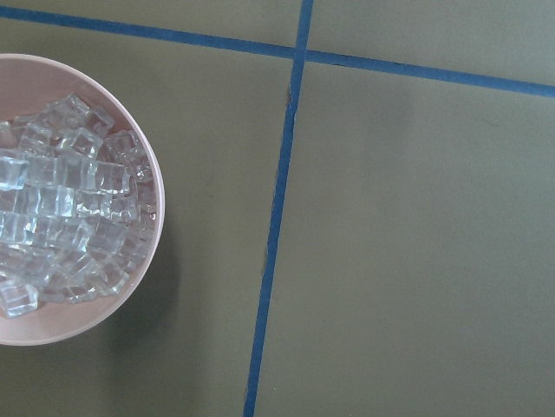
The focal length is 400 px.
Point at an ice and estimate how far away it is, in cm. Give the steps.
Location: (18, 295)
Opposite edges: (19, 282), (19, 314)
Size in pixels = 314 - 282 = 32 px
Actual size ~ 2.5 cm
Depth = focal length * actual size / size in pixels = 400 * 2.5 / 32 = 31.2 cm
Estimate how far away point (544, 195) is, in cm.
37.6
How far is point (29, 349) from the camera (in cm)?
37.9
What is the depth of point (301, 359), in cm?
38.3
